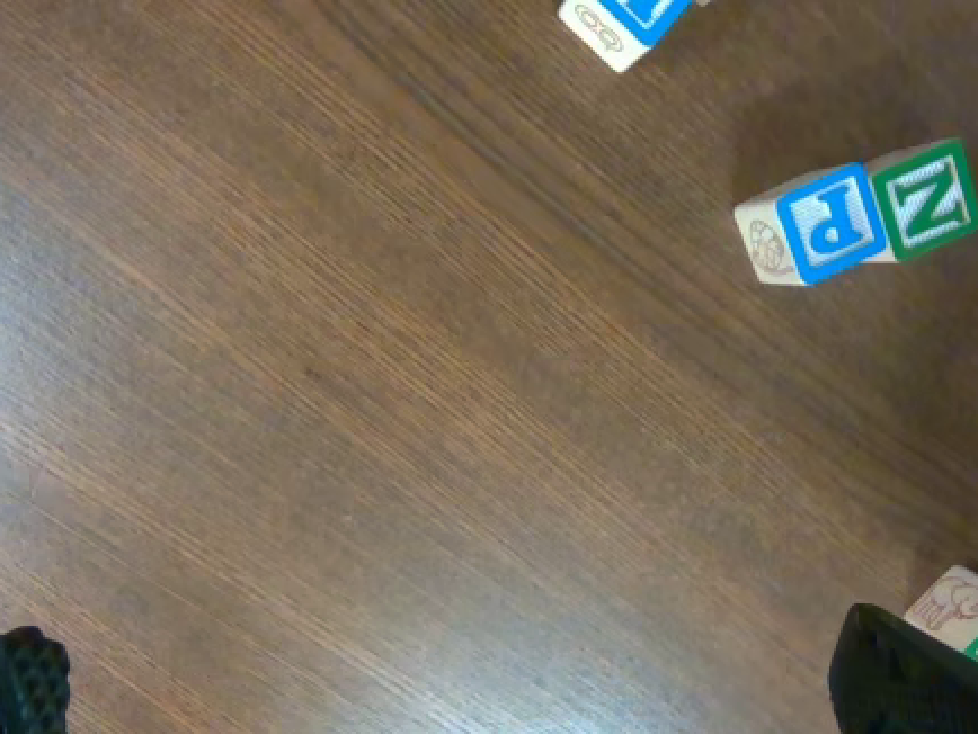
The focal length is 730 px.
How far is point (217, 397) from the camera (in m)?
0.265
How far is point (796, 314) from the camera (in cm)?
26.6
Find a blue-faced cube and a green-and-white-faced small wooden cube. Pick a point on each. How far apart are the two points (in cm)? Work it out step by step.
Blue-faced cube: at (810, 226), depth ≈ 22.9 cm
Green-and-white-faced small wooden cube: at (925, 188), depth ≈ 22.7 cm
Difference in the image plane ≈ 3.7 cm
Depth difference = 22.9 - 22.7 = 0.2 cm
Total distance = sqrt(difference in the image plane^2 + depth difference^2) = sqrt(3.7^2 + 0.2^2) = 3.7 cm
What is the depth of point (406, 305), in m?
0.261
